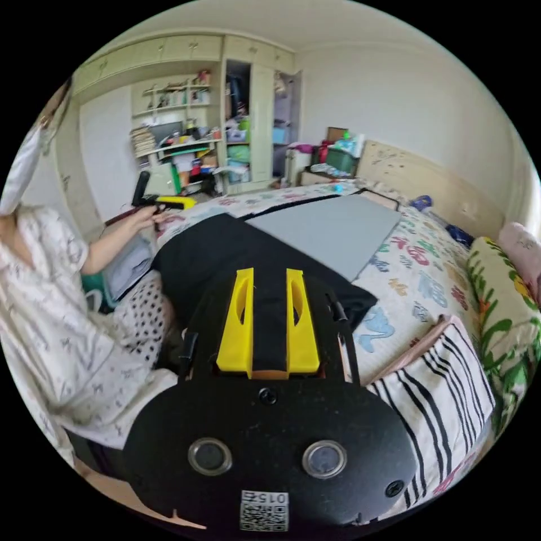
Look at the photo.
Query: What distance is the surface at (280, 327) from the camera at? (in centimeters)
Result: 26.2cm.
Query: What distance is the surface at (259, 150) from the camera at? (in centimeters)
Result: 192.6cm.
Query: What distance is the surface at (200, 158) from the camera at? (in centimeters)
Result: 176.9cm.
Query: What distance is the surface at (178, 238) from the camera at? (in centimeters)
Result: 45.6cm.
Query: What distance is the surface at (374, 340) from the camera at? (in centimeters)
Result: 24.5cm.
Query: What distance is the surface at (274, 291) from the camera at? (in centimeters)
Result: 31.8cm.
